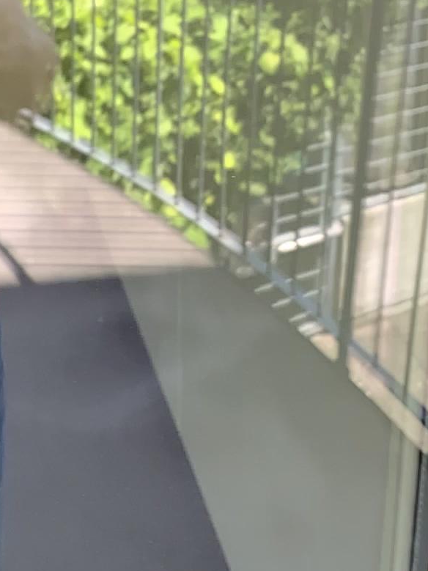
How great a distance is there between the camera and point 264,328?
1806 mm

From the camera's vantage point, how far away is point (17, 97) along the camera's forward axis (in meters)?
0.99

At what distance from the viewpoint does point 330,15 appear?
1.37 m

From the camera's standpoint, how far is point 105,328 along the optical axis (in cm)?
300

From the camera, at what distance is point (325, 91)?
4.67 ft

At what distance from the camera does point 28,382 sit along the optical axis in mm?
2817

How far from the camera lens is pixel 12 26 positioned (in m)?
0.92

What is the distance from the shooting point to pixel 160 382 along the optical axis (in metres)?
2.44
